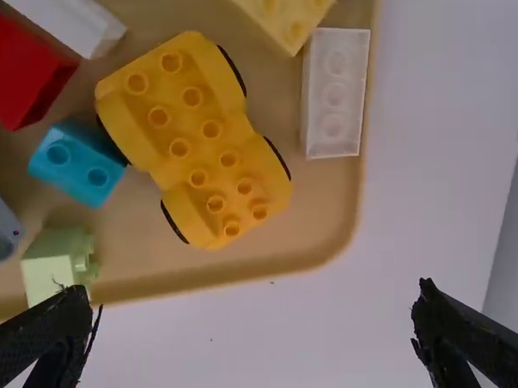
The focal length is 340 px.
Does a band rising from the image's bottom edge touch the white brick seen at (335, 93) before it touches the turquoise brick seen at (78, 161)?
no

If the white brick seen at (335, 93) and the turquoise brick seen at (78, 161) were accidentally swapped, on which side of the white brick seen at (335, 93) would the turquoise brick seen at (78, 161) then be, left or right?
right

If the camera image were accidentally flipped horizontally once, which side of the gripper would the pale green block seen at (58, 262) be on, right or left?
right

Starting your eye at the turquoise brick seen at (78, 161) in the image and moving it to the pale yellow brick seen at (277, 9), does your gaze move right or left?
right

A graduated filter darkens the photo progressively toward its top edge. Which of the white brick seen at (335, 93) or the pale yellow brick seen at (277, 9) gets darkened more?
the pale yellow brick

